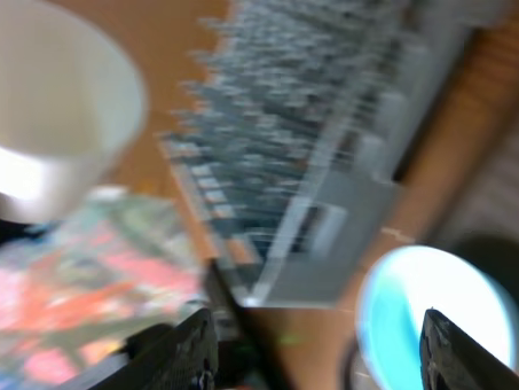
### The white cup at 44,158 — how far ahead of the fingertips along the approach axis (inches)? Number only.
5.2

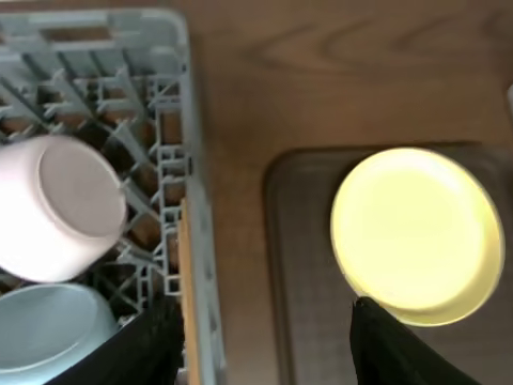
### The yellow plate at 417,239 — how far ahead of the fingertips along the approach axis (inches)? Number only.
9.6

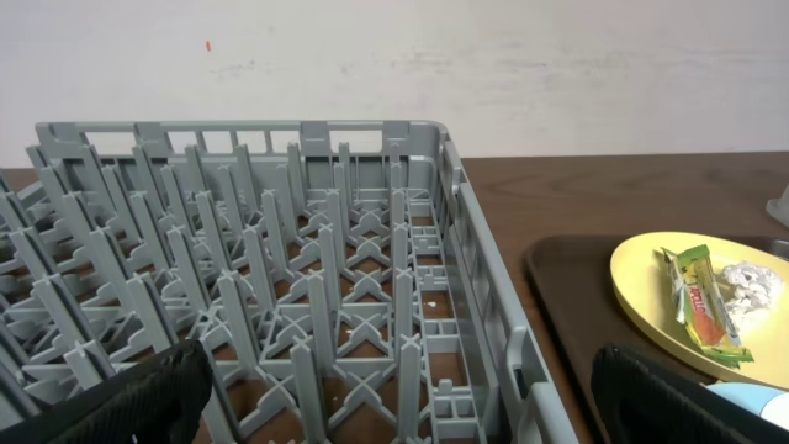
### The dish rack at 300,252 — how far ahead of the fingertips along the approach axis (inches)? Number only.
11.1

